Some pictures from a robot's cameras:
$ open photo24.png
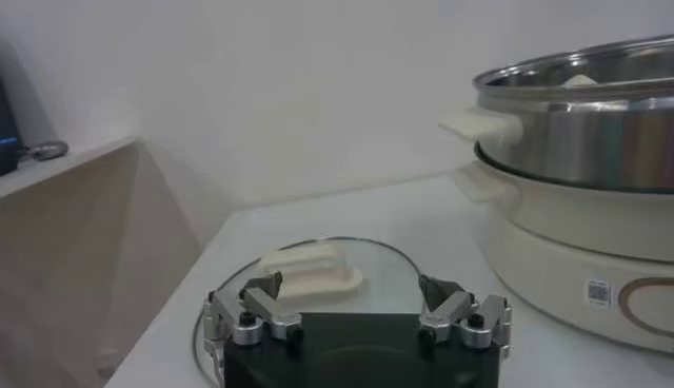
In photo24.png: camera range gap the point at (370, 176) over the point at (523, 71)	29.9 centimeters.
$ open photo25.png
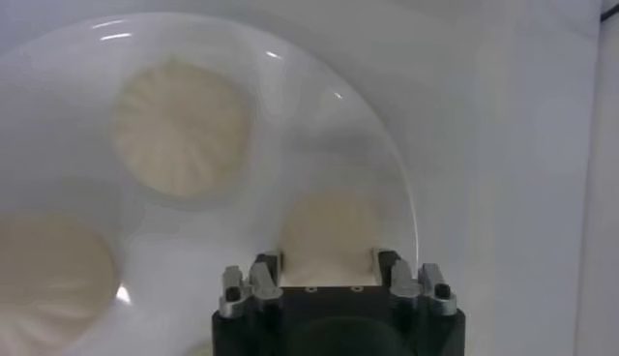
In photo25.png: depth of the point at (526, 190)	29.1 centimeters.
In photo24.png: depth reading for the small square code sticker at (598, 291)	27.7 centimeters.
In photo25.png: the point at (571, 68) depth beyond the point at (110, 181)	10.5 centimeters.
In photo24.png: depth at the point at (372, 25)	60.8 centimeters.
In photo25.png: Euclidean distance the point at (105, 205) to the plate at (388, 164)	19.7 centimeters.
